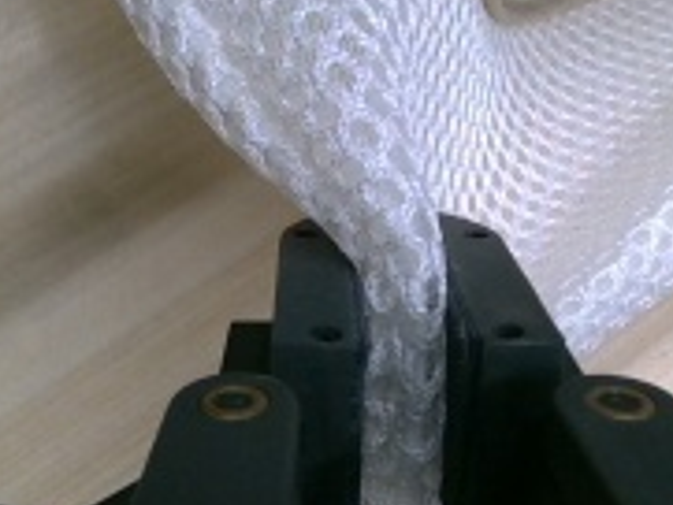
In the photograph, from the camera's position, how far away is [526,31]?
0.528 feet

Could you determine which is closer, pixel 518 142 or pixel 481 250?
pixel 481 250

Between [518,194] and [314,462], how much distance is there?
0.081 m

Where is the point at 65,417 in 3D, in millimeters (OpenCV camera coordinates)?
(-43, 26, 125)

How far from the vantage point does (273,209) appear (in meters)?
0.143

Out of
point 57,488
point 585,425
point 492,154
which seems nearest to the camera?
point 585,425

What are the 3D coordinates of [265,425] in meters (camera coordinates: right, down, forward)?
(-0.006, 0.015, 0.072)

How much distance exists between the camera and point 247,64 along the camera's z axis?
10.2 cm

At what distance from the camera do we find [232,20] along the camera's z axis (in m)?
0.105

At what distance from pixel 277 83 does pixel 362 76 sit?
0.011 m

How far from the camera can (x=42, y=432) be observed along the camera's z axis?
0.406ft

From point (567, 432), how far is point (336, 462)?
2.5cm

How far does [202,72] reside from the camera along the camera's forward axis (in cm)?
10.1

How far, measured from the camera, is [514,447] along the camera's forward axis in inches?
3.27

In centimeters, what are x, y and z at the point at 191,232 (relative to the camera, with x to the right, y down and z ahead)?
(-2.5, -0.3, 13.7)

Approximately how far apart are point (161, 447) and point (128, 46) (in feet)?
0.301

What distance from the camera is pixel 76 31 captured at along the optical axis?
138 mm

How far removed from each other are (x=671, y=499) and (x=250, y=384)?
1.51 inches

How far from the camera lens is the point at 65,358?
12.7cm

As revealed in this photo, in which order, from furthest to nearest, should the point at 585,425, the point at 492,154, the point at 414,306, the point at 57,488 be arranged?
the point at 492,154 > the point at 57,488 > the point at 414,306 > the point at 585,425

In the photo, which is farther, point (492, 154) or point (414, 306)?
point (492, 154)

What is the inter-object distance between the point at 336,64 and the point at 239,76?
0.040ft

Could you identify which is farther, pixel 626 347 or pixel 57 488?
pixel 626 347
